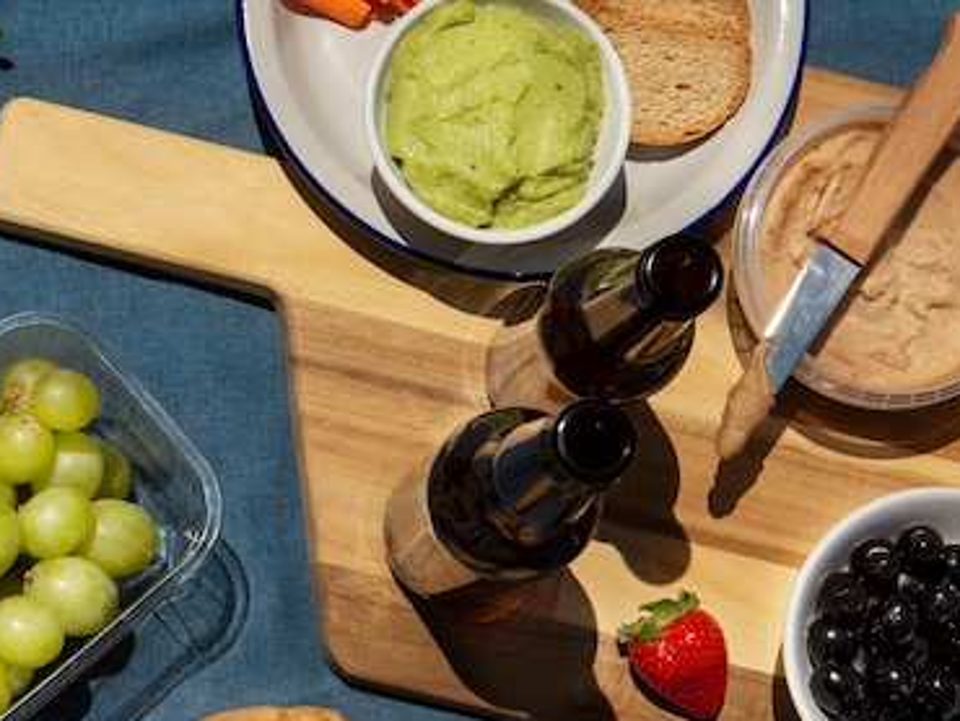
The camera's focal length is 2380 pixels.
Q: For a 7.8 cm opening, is the dark glass bottle at (507, 496) narrow enough?
A: yes
Q: So how far away from us is the dark glass bottle at (507, 496) in this picture? In cm, please.
A: 79.9
